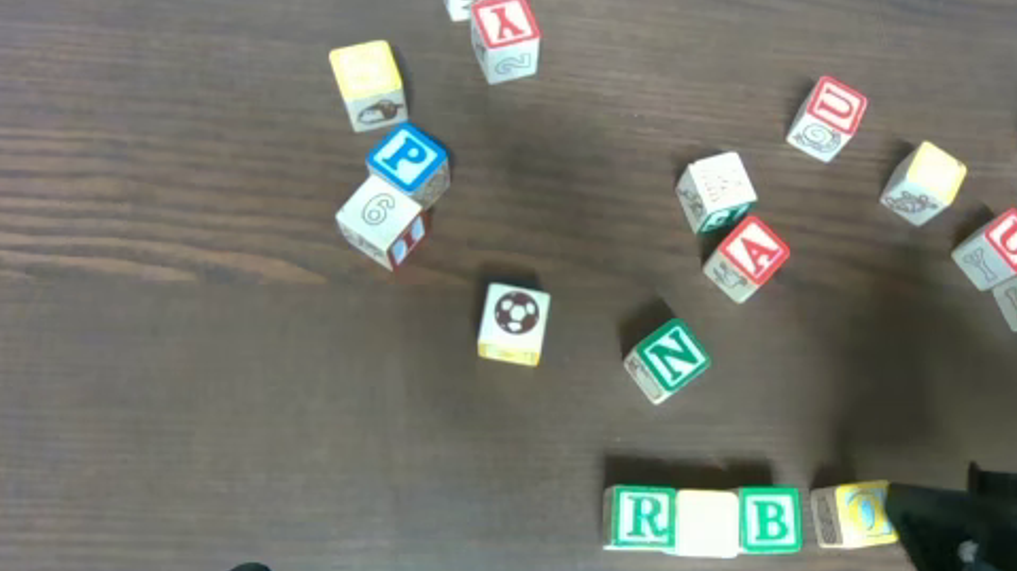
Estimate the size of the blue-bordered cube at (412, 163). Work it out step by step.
Physical span ≈ 3.7 cm
Endpoints: (382, 141), (445, 188)
Span in pixels = √((445 - 382)² + (188 - 141)²) = 79 px
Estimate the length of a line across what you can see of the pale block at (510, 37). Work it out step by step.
Physical span ≈ 3.4 cm
Endpoints: (475, 45), (537, 31)
Span in pixels = √((537 - 475)² + (45 - 31)²) = 64 px
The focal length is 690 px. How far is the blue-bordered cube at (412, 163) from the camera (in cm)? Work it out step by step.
Depth = focal length × physical span / span in pixels = 690 × 3.7 / 79 = 32.3 cm
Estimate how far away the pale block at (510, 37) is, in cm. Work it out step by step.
Depth = focal length × physical span / span in pixels = 690 × 3.4 / 64 = 36.7 cm
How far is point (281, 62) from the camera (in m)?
0.373
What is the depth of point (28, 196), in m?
0.335
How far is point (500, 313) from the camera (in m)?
0.328
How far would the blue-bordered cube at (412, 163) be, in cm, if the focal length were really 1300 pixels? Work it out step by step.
Depth = focal length × physical span / span in pixels = 1300 × 3.7 / 79 = 60.9 cm
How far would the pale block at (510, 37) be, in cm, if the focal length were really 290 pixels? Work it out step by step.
Depth = focal length × physical span / span in pixels = 290 × 3.4 / 64 = 15.4 cm
